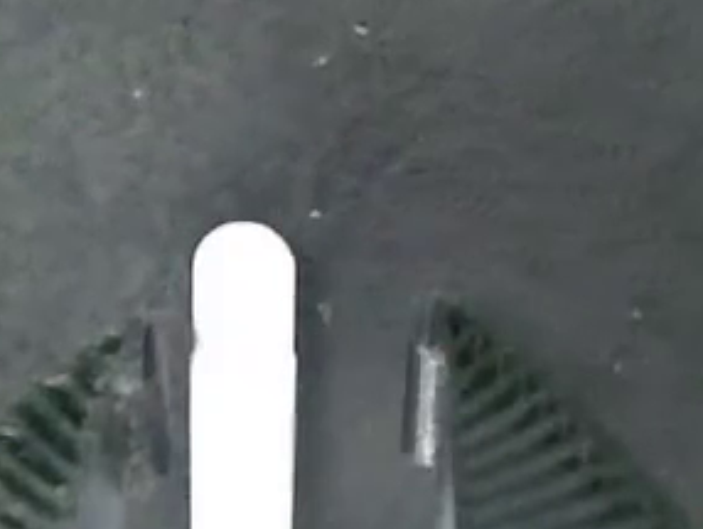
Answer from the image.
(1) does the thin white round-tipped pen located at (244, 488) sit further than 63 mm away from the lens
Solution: Yep
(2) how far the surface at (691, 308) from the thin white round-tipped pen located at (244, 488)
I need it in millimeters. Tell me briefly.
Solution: 60 mm
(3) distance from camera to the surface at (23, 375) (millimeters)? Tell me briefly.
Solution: I'd say 136 mm.
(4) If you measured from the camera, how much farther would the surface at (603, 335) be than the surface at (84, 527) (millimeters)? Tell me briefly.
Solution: The gap is 44 mm.
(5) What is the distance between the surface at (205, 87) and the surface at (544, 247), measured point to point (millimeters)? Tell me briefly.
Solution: That's roughly 45 mm.
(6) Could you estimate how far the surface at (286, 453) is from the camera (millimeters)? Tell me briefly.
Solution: That's 141 mm.
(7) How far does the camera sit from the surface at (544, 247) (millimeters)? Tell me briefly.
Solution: About 137 mm from the camera.
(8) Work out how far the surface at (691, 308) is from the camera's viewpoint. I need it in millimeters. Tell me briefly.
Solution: Close to 143 mm.
